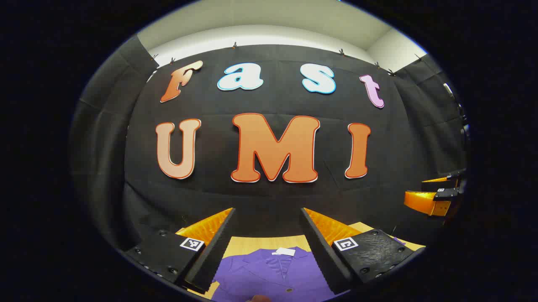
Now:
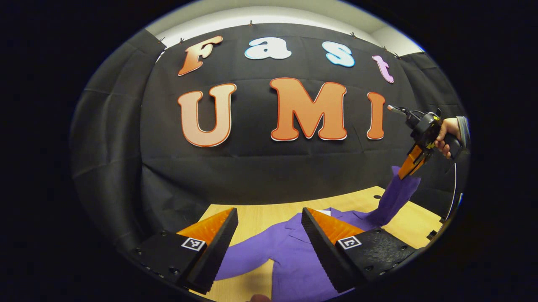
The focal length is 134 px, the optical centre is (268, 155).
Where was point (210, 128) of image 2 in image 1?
[178, 161]
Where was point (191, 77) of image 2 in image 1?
[170, 105]
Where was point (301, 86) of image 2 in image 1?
[266, 123]
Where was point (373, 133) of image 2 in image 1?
[352, 171]
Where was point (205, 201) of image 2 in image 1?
[176, 224]
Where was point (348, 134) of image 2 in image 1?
[320, 175]
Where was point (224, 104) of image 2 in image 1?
[189, 140]
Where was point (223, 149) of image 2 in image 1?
[189, 183]
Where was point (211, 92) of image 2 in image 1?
[180, 126]
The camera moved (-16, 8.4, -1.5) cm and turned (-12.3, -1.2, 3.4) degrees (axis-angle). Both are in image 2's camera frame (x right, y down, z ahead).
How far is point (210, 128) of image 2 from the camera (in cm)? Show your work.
Match in image 1: (178, 161)
Lens distortion: too large to triangulate
Depth by eye ~ 58.5 cm
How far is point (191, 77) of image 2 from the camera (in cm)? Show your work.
Match in image 1: (170, 105)
Lens distortion: too large to triangulate
Depth by eye ~ 52.0 cm
